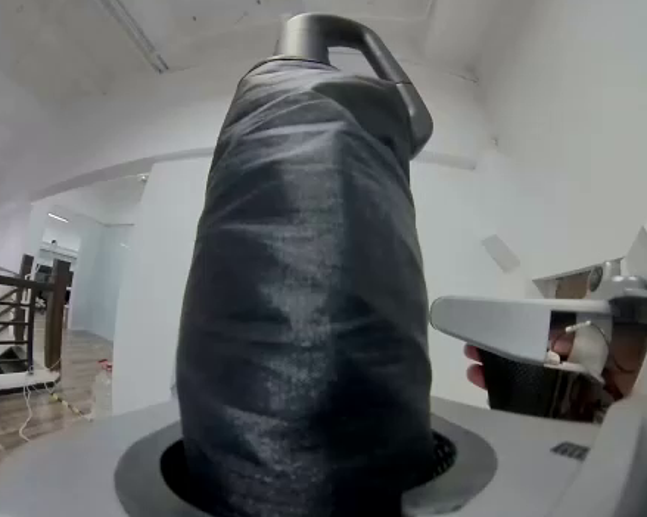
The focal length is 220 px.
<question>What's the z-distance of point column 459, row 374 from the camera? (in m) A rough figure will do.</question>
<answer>0.85 m, roughly.</answer>
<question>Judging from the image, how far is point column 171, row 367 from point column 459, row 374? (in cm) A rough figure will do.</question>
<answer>Somewhere around 155 cm.</answer>
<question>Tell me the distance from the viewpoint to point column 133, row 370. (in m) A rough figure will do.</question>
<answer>About 1.07 m.</answer>
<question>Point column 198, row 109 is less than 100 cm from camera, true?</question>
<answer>No</answer>
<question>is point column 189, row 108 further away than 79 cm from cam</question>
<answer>Yes</answer>
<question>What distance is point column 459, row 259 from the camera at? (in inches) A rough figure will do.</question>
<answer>About 44 in from the camera.</answer>
